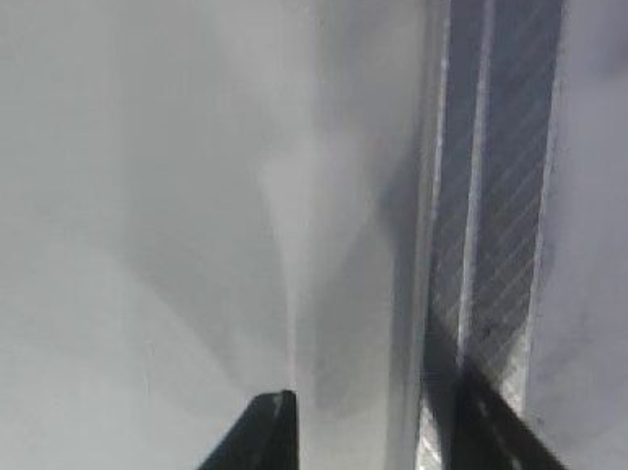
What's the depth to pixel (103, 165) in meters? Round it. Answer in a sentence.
Looking through the camera, pixel (103, 165) is about 0.12 meters away.
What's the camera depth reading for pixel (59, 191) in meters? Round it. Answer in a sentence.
From the lens, pixel (59, 191) is about 0.13 meters away.
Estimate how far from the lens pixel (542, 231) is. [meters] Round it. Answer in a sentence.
The camera sees pixel (542, 231) at a depth of 0.12 meters.
